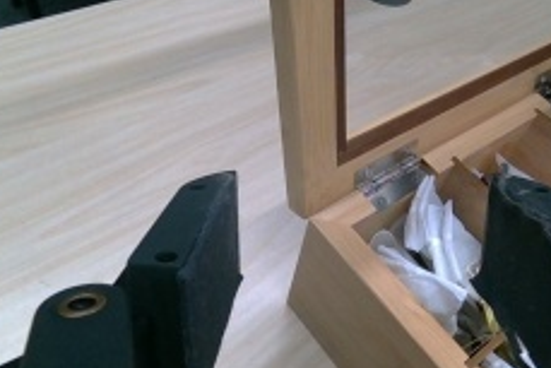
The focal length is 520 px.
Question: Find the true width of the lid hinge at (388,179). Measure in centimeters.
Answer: about 2.0 centimeters

